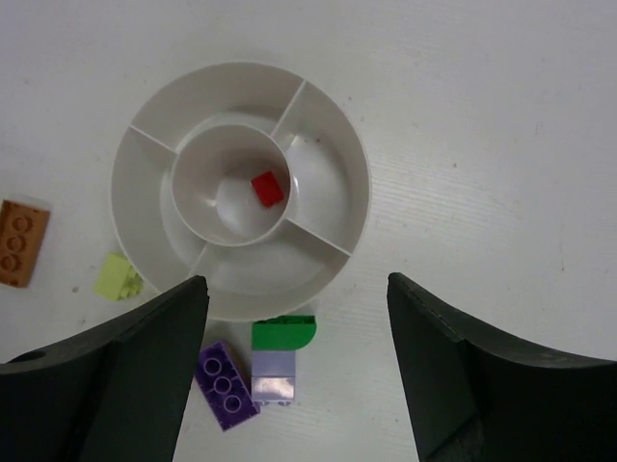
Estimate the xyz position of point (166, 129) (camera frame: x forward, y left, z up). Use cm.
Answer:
(24.4, 9.3, 6.7)

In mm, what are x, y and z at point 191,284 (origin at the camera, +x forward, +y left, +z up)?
(132, 41, -18)

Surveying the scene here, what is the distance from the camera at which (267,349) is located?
277mm

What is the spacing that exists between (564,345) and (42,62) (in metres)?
0.49

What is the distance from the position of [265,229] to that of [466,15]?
243 millimetres

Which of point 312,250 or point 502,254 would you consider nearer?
point 312,250

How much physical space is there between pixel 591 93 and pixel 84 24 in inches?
16.62

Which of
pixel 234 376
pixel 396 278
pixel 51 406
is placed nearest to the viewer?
pixel 51 406

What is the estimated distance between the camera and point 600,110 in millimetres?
315

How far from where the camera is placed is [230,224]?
286 mm

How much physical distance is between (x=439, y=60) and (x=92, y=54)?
0.28m

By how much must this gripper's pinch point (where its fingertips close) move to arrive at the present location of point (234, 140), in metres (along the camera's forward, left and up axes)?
(0.069, 0.038, 0.073)

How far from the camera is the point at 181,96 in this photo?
0.23 metres

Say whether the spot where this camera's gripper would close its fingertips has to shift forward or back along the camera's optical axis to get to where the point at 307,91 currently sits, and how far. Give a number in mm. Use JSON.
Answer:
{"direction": "forward", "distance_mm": 71}

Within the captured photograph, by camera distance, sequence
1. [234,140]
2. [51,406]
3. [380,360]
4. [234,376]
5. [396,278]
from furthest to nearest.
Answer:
[380,360]
[234,376]
[234,140]
[396,278]
[51,406]

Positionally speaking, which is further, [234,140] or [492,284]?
[492,284]

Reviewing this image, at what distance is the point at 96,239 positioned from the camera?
0.31m

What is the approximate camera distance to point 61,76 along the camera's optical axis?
0.31 metres

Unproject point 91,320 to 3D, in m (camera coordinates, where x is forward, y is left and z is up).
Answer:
(0.305, 0.177, -0.071)

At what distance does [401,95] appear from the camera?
311 millimetres

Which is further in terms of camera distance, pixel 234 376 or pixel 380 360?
pixel 380 360

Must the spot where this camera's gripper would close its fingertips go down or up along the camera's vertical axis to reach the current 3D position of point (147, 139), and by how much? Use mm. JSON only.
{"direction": "up", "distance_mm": 73}

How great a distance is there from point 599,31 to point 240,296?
364mm

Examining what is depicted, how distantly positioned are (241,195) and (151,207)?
64 millimetres

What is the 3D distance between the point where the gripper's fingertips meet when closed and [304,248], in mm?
142

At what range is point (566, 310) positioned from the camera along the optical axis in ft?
1.03

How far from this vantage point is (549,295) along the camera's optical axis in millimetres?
313
